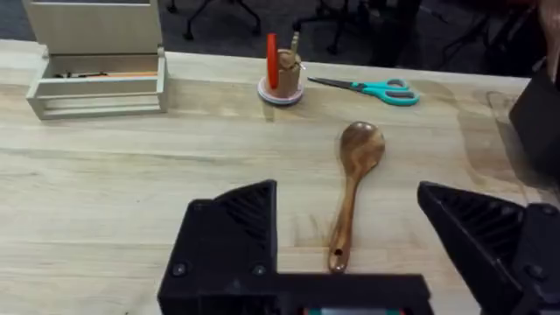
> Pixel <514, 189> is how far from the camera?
Approximately 0.49m
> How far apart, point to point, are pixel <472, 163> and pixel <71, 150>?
Approximately 0.61m
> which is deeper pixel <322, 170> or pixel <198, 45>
Pixel <198, 45>
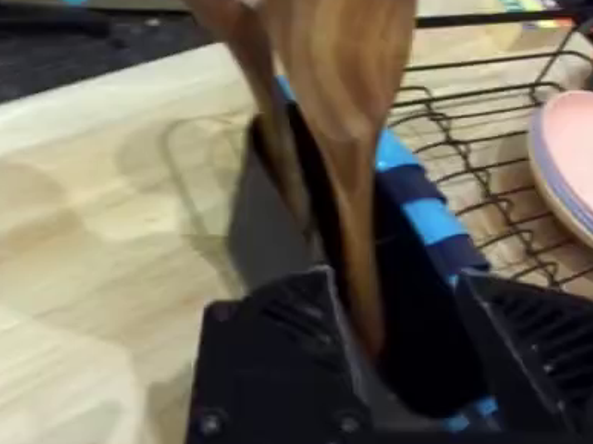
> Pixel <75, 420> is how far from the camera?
Approximately 0.28m
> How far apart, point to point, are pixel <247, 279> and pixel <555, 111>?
Approximately 0.34m
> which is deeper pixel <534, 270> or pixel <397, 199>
Pixel <534, 270>
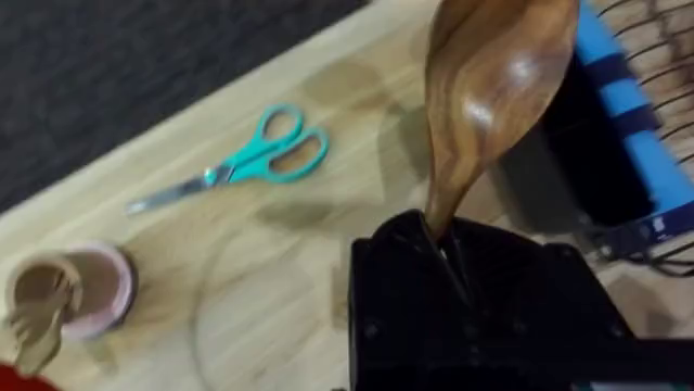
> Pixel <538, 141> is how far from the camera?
Approximately 0.29m
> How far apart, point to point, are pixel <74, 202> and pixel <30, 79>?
Approximately 1.35m
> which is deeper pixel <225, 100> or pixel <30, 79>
Pixel <30, 79>
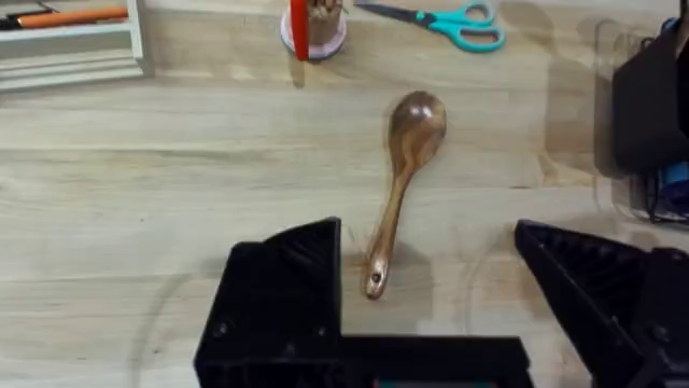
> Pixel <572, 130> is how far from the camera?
Approximately 0.53m
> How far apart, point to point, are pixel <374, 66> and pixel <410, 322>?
Approximately 0.32m
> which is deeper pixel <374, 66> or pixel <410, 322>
Pixel <374, 66>
